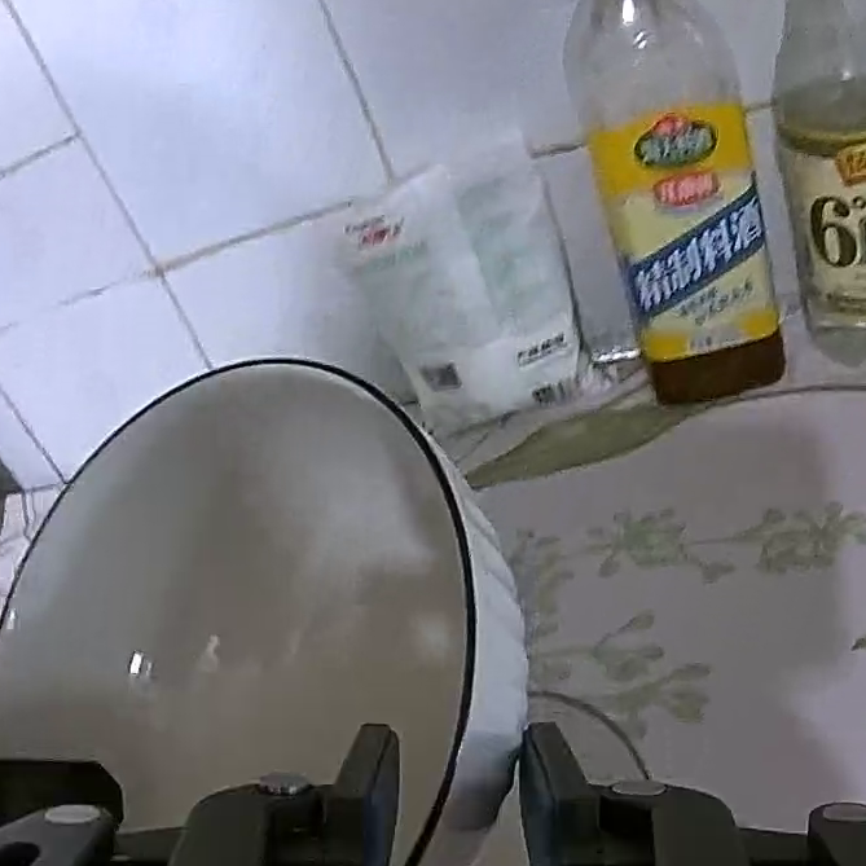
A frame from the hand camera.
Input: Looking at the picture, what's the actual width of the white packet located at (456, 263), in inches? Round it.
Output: ~4 inches
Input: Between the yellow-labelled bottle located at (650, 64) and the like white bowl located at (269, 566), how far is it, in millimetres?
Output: ~325 millimetres
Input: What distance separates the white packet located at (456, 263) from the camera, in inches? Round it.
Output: ~19 inches
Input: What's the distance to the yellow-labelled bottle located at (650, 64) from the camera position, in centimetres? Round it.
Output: ~39 centimetres
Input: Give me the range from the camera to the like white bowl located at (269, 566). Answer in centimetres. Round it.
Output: ~17 centimetres
